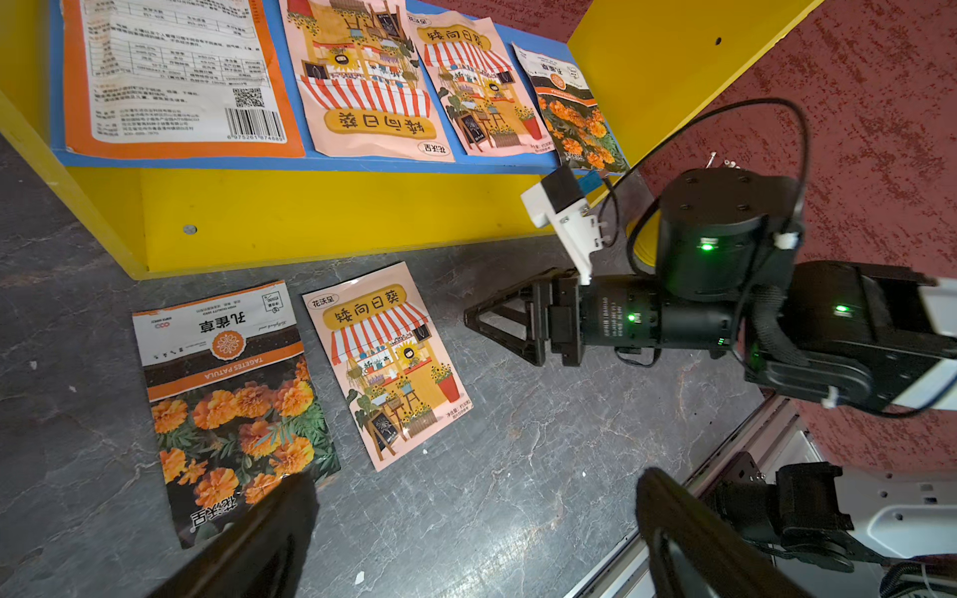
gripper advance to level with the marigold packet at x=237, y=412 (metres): 0.146
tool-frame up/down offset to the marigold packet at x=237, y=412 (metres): down: 0.117
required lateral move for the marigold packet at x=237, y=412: left
